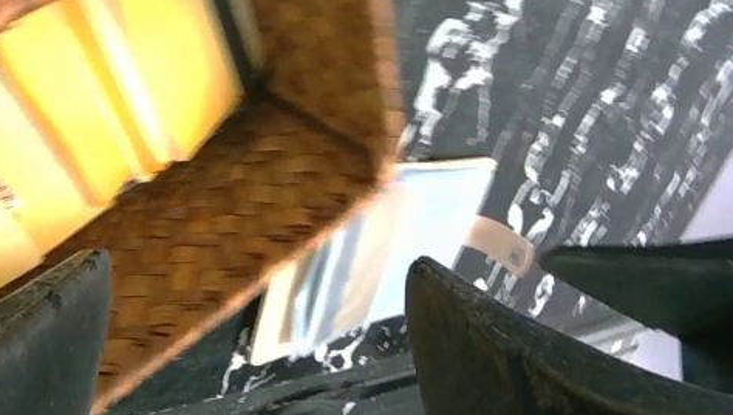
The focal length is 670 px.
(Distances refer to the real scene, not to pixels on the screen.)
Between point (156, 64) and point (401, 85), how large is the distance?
0.147 metres

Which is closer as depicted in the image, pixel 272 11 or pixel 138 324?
pixel 138 324

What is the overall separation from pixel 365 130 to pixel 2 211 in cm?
11.8

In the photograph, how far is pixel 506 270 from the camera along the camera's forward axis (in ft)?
1.675

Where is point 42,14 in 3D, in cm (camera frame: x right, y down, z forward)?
(-8.9, -5.3, 17.2)

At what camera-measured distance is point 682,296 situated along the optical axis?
286 mm

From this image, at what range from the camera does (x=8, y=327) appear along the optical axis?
9.2 cm

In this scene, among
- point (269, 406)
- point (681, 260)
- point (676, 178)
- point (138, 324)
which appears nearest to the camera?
point (138, 324)

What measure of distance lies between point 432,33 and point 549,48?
0.108 meters

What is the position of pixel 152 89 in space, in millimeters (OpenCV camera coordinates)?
(-69, -38, 206)

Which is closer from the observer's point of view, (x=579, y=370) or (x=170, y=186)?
(x=579, y=370)

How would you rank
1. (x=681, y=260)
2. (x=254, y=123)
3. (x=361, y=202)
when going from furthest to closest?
(x=681, y=260) > (x=254, y=123) > (x=361, y=202)

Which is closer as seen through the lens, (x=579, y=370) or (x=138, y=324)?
(x=579, y=370)

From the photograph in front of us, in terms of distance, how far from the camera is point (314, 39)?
210mm

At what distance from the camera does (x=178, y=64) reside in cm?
20.9

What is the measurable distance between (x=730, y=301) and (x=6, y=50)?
0.274m

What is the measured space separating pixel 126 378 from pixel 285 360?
0.198 meters

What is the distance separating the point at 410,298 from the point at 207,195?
4.09 inches

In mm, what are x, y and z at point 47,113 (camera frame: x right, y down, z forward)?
(-94, -27, 184)

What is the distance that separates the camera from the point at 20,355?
0.296ft

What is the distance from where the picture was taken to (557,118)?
0.449 m

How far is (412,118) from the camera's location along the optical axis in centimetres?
34.4

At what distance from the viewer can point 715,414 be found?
2.63 inches
